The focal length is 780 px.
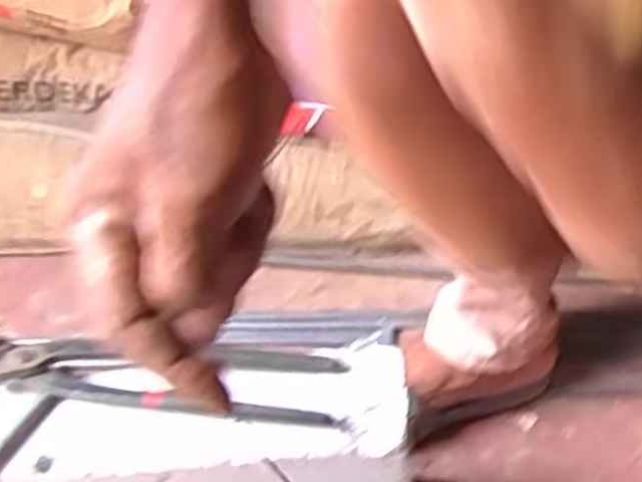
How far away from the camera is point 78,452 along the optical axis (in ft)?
1.66

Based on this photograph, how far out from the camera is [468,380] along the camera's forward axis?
2.150 feet

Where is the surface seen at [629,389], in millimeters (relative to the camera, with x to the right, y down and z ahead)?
(297, 143, 702)

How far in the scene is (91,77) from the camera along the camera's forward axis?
993mm

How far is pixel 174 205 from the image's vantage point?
0.26 m

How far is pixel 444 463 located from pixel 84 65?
0.64m

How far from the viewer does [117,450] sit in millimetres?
500

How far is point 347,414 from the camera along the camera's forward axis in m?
0.50

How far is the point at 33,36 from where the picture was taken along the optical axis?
99.0 cm

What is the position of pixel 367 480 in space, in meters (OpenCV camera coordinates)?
(0.033, 0.161, 0.515)

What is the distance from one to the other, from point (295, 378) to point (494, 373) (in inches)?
9.01

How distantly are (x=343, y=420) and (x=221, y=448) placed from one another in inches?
3.00

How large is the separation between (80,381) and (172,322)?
26.6cm

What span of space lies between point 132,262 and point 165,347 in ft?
0.10

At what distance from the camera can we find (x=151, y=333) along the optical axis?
0.28 m

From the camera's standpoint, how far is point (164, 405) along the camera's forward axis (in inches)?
19.83

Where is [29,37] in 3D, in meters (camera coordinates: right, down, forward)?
(-0.333, -0.237, 1.005)
